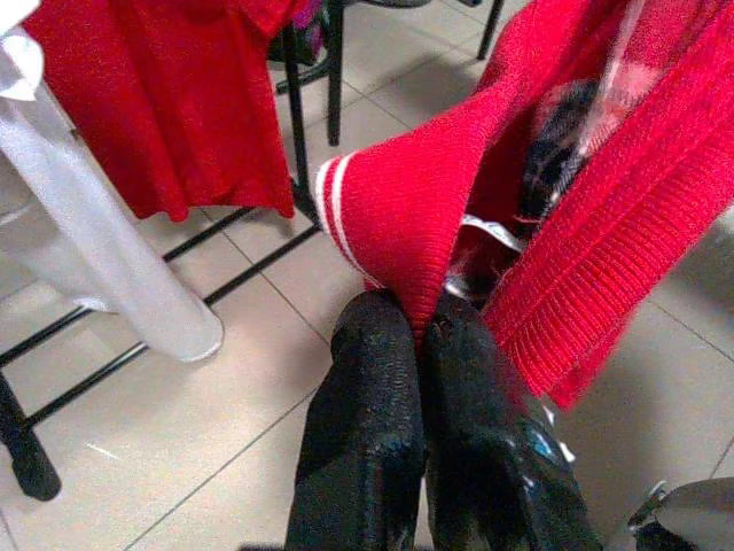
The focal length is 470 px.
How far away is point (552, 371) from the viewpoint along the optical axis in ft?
0.285

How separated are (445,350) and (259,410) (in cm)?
74.9

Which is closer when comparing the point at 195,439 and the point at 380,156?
the point at 380,156

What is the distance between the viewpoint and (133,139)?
627mm

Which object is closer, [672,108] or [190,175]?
[672,108]

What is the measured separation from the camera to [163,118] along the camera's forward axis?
61.3 cm

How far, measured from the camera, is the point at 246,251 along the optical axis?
930 mm

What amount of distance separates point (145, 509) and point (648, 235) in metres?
0.798

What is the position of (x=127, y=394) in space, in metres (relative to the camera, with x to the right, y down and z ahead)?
(-0.400, 0.193, 0.761)

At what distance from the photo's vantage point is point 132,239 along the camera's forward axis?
0.561m

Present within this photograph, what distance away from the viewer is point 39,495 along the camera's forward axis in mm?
688

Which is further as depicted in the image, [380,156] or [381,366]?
[380,156]

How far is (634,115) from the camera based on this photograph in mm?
87

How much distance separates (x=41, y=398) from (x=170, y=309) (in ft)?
0.936

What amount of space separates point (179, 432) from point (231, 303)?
0.776 feet

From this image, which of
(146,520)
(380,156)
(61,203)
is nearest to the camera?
(380,156)

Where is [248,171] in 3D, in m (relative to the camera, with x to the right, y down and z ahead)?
(-0.192, -0.164, 0.726)

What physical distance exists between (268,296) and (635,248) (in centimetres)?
83.3

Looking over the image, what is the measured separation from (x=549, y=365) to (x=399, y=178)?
1.74 inches

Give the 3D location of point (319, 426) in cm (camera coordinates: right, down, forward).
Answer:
(-0.7, 2.0, 6.2)

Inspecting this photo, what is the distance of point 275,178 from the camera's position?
70.1 cm

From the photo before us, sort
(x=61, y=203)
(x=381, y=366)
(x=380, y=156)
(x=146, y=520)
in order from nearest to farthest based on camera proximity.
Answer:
1. (x=381, y=366)
2. (x=380, y=156)
3. (x=61, y=203)
4. (x=146, y=520)

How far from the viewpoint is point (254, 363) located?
2.626 feet
